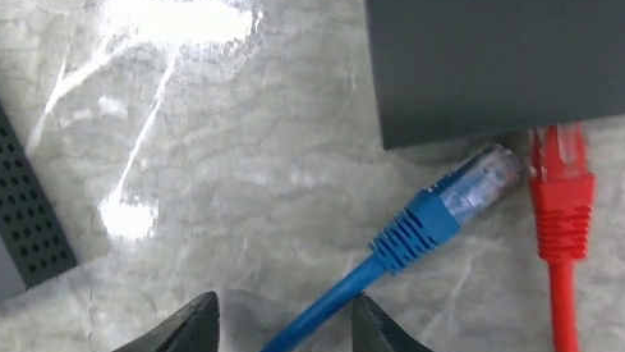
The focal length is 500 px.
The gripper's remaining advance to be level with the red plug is 0.3 inches.
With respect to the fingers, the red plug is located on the right.
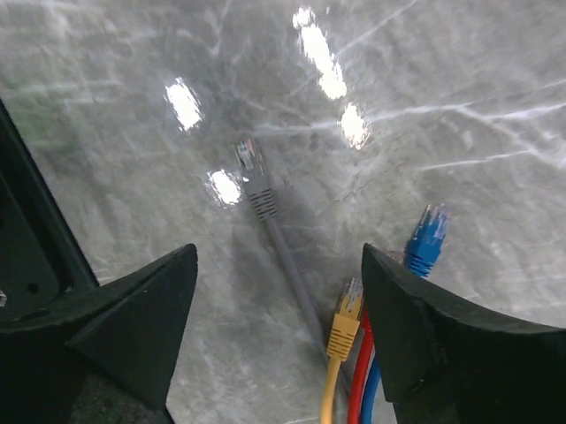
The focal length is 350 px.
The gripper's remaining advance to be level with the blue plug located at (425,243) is 0.7 inches.
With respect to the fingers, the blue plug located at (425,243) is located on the right.
